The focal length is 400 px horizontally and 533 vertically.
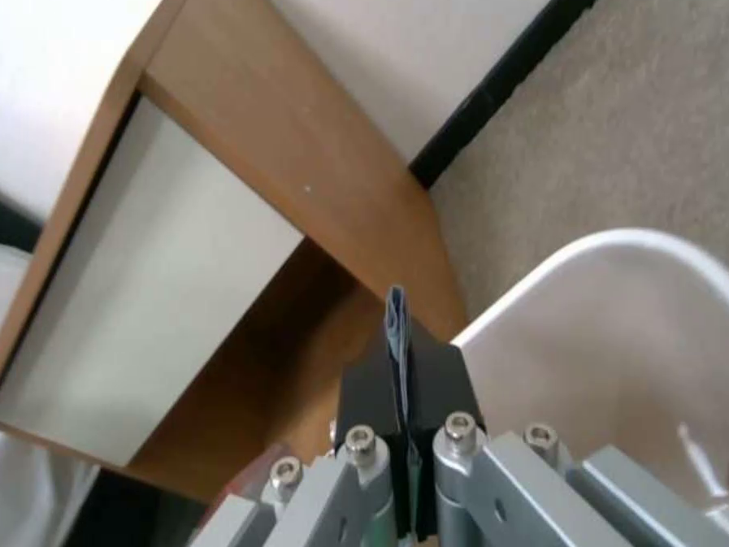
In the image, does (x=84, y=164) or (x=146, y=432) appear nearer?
(x=84, y=164)

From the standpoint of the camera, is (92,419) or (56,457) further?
(56,457)

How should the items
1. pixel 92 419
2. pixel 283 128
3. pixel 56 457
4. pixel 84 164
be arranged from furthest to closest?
pixel 56 457
pixel 92 419
pixel 283 128
pixel 84 164

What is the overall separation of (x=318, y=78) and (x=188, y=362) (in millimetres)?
324

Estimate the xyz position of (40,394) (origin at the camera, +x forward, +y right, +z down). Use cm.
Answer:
(42.0, -34.1, 9.6)

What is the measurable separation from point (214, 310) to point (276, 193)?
119 millimetres

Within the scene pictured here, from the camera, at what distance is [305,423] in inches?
24.17

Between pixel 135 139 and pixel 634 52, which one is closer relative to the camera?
pixel 135 139

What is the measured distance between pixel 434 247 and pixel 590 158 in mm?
228

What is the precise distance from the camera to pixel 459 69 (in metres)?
0.631

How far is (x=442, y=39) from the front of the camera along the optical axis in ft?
1.981

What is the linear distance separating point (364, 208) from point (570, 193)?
284 millimetres

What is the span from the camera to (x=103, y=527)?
1.866 feet

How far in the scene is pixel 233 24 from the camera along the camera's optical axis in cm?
41.6

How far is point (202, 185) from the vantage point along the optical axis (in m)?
0.319

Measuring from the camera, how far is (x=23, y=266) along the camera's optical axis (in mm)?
634

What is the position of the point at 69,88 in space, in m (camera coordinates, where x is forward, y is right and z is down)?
(0.581, -0.425, -0.201)

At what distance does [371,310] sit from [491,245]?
194 millimetres

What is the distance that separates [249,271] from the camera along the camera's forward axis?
0.372m

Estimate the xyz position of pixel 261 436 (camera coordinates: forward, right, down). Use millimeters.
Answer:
(697, -181, 215)

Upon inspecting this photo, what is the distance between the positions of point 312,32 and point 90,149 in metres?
0.383

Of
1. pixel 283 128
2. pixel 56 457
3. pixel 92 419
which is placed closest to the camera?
pixel 283 128

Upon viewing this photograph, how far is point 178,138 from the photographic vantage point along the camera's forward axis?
0.974ft
